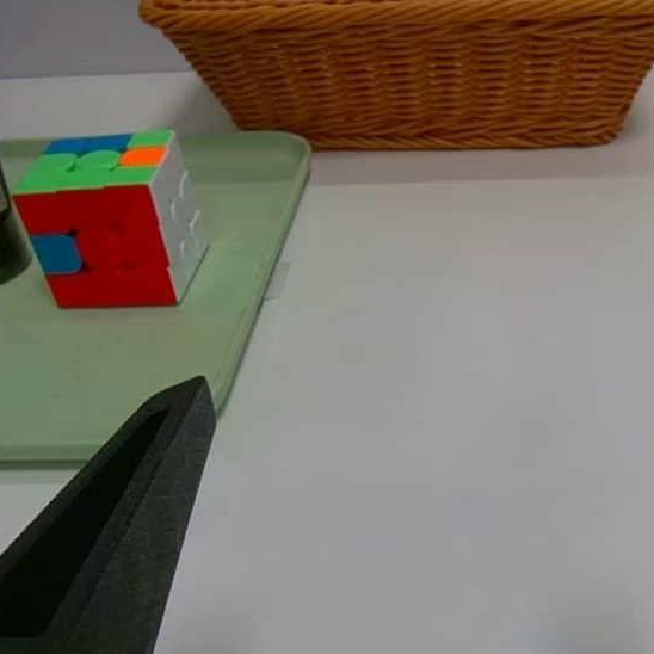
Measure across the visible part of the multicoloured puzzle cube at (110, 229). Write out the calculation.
Physical size ~ 7.2 cm
Opposite edges: (102, 136), (118, 305)
Apparent size = sqrt((118 - 102)**2 + (305 - 136)**2) = 170 px
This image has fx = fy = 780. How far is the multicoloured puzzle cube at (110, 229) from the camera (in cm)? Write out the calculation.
Depth = focal length * physical size / apparent size = 780 * 7.2 / 170 = 33.0 cm
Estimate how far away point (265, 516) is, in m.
0.25
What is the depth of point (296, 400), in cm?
28.9
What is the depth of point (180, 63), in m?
0.58
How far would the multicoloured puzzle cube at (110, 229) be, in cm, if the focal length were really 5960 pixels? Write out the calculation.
Depth = focal length * physical size / apparent size = 5960 * 7.2 / 170 = 252.4 cm
